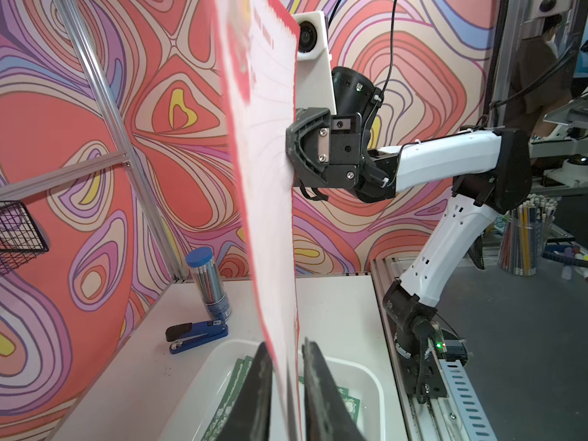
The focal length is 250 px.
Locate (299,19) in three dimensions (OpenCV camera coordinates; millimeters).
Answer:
(4, -164, 213)

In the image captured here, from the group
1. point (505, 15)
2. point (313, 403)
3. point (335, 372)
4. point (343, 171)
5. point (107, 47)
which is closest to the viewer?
point (313, 403)

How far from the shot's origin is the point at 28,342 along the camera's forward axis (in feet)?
1.70

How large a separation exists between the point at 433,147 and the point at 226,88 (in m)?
0.39

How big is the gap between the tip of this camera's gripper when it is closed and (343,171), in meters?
0.17

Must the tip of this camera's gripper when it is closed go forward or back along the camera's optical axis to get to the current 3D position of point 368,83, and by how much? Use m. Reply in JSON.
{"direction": "forward", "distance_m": 0.211}

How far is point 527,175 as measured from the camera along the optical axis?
397 mm

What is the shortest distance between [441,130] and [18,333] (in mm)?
1070

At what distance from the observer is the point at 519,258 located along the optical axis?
25.85 inches

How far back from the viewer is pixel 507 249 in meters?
0.67

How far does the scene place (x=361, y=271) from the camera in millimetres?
856

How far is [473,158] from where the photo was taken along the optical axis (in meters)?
0.38

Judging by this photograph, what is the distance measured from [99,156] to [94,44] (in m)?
0.28

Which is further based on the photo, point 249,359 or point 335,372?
point 249,359

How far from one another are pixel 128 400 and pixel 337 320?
0.52 m

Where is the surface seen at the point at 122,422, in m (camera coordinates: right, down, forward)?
(-0.360, 0.397, 0.510)

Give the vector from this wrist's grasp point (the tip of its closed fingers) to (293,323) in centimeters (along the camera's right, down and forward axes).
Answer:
(0.3, 0.0, 3.0)

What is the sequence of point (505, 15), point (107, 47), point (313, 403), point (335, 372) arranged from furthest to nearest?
point (107, 47) > point (505, 15) > point (335, 372) > point (313, 403)

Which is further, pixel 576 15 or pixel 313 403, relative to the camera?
pixel 576 15

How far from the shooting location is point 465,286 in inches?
26.17

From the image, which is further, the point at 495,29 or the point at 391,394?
the point at 495,29

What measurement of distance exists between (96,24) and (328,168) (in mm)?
815

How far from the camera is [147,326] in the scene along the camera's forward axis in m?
0.73

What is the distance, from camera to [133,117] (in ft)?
2.39

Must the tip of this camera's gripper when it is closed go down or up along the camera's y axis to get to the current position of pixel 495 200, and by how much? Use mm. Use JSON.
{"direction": "up", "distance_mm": 80}

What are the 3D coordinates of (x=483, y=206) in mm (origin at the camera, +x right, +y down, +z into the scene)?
(306, -21, 408)

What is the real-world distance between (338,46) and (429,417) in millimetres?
740
